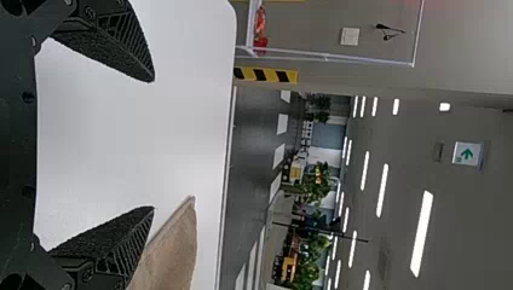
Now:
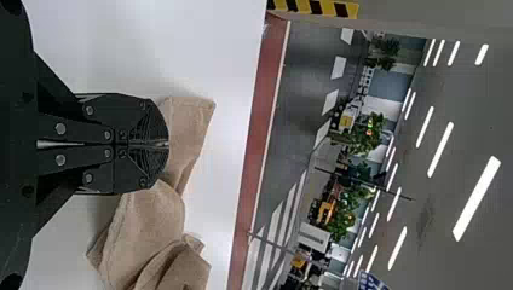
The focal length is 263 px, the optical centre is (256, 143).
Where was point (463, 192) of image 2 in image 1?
[411, 227]
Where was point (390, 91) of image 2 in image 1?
[329, 140]
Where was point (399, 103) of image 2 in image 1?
[339, 151]
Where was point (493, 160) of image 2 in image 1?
[426, 194]
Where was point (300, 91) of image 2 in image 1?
[251, 148]
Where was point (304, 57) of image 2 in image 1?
[250, 116]
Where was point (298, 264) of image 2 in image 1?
out of view
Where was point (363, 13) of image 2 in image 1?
[302, 79]
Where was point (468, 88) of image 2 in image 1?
[393, 134]
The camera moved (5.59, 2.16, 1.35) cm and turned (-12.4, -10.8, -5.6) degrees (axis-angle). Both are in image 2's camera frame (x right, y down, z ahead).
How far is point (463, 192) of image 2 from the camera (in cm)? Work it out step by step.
Match in image 1: (411, 227)
Lens distortion: small
Without the rotation = (411, 227) rotated by (12.4, 10.8, 5.6) degrees = (468, 193)
Disparity in x = 468 − 463 = 5 px, too small to triangulate
Estimated depth ≈ 393.7 cm
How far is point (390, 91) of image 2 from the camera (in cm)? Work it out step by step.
Match in image 1: (329, 140)
Lens distortion: small
Without the rotation = (329, 140) rotated by (12.4, 10.8, 5.6) degrees = (392, 90)
Disparity in x = 392 − 390 = 2 px, too small to triangulate
Estimated depth ≈ 1347.2 cm
